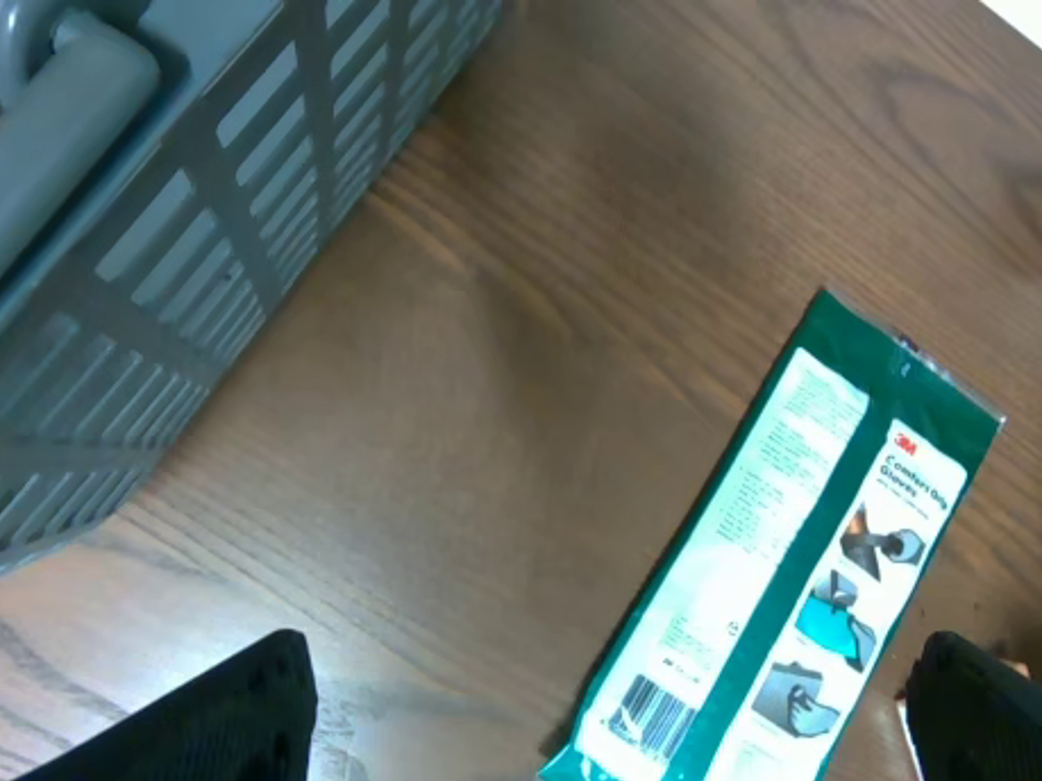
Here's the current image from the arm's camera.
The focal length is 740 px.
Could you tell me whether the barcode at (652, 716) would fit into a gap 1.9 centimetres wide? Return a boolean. false
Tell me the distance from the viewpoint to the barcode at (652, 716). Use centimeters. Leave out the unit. 36.0
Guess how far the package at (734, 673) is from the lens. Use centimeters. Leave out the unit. 37.3
